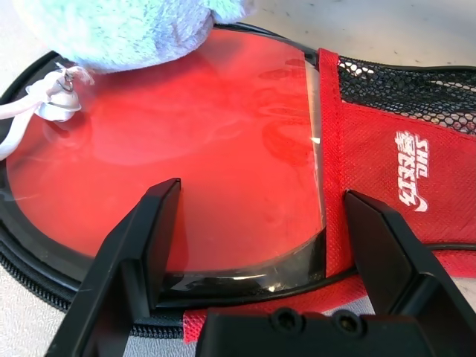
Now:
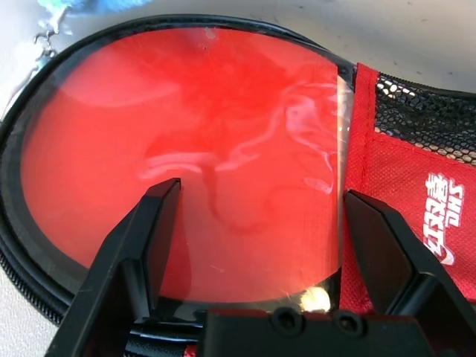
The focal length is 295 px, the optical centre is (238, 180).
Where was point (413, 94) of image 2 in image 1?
[371, 71]
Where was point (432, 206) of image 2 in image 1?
[404, 160]
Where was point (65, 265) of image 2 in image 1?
[57, 251]
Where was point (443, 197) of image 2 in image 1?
[412, 151]
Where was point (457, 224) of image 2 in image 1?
[426, 174]
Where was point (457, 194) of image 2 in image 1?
[423, 148]
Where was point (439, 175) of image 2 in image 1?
[406, 132]
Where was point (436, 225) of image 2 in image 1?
[408, 177]
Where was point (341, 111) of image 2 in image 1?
[310, 88]
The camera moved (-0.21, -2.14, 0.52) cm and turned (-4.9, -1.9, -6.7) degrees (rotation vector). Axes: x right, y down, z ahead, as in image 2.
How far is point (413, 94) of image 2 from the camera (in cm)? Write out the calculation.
In image 1: (371, 71)
Lens distortion: small
Without the rotation = (371, 71) rotated by (4.9, 1.9, 6.7) degrees = (402, 57)
Parallax in y = 57 − 94 = -37 px
Pixels from centre = 57 − 180 = -123 px
Depth = (focal length × move down − pixels from centre × move ahead) / parallax = (295 × (-2.14) − (-123) × 0.52) / (-37) = (-631.3 − (-63.96)) / (-37) = -567.34 / (-37) = 15.3 cm
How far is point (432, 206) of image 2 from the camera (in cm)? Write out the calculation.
In image 1: (404, 160)
Lens distortion: small
Without the rotation = (404, 160) rotated by (4.9, 1.9, 6.7) degrees = (421, 155)
Parallax in y = 155 − 206 = -51 px
Pixels from centre = 155 − 180 = -25 px
Depth = (focal length × move down − pixels from centre × move ahead) / parallax = (295 × (-2.14) − (-25) × 0.52) / (-51) = (-631.3 − (-13)) / (-51) = -618.3 / (-51) = 12.1 cm
